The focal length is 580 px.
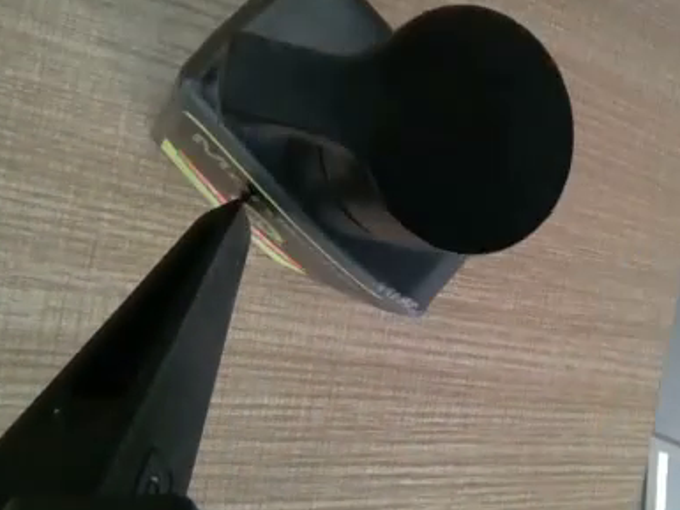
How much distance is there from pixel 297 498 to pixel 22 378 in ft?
0.317

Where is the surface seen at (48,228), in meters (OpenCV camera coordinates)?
(-0.081, -0.008, 0.178)

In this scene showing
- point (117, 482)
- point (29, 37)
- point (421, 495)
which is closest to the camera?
point (117, 482)

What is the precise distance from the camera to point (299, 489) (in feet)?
0.697

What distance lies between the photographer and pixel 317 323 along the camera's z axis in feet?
0.680

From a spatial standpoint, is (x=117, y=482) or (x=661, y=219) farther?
(x=661, y=219)

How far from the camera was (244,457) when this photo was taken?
0.670 feet

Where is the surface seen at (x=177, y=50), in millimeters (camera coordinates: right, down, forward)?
(-48, -62, 184)

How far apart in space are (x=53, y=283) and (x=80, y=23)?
7.4 centimetres

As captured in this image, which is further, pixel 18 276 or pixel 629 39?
pixel 629 39

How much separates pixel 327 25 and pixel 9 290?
4.98 inches

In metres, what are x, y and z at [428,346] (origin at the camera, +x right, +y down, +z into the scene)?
(0.035, 0.036, 0.223)

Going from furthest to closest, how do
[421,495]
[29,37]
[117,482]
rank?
[421,495], [29,37], [117,482]

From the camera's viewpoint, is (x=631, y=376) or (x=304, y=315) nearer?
(x=304, y=315)

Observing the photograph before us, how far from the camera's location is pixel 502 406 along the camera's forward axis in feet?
0.781

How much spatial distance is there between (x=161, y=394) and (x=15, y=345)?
0.115 meters

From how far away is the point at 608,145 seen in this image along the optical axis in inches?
9.57

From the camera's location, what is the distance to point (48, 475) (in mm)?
70

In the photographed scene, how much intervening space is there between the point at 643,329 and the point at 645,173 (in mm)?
75

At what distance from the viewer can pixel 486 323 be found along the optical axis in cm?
23.1

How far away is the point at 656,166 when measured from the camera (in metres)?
0.254

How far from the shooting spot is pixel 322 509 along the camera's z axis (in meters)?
0.216

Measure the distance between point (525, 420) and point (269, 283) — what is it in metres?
0.128
